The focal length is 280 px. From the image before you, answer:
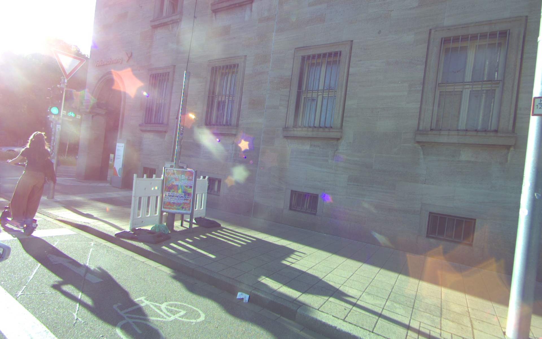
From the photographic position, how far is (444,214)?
5969 mm

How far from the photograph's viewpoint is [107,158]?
14490 millimetres

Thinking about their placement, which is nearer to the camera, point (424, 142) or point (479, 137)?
point (479, 137)

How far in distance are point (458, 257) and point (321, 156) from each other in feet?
11.9

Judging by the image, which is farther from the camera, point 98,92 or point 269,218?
point 98,92

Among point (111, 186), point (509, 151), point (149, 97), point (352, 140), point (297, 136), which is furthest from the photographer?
point (111, 186)

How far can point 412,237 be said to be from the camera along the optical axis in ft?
19.9

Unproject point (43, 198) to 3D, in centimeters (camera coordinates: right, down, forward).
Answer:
(-414, 37, 505)

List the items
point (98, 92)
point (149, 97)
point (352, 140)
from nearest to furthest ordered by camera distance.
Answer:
point (352, 140)
point (149, 97)
point (98, 92)

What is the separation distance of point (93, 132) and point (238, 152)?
30.3ft

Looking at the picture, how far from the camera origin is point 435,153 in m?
5.96

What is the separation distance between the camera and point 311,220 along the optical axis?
729cm

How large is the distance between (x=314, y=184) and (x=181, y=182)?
338cm

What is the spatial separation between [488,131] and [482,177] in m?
0.90

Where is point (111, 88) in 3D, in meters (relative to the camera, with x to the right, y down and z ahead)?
(-7.89, -4.16, 13.63)

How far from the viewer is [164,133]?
10.6 meters

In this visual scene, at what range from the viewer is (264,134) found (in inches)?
324

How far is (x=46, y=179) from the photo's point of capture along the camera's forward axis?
5.02 metres

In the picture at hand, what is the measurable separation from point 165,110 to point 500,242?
10.5m

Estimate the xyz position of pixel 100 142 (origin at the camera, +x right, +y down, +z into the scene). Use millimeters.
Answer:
(-8596, -1673, 13908)

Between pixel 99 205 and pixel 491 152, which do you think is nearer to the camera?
pixel 491 152

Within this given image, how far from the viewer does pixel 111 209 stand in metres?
7.60

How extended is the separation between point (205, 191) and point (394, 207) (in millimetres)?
4500
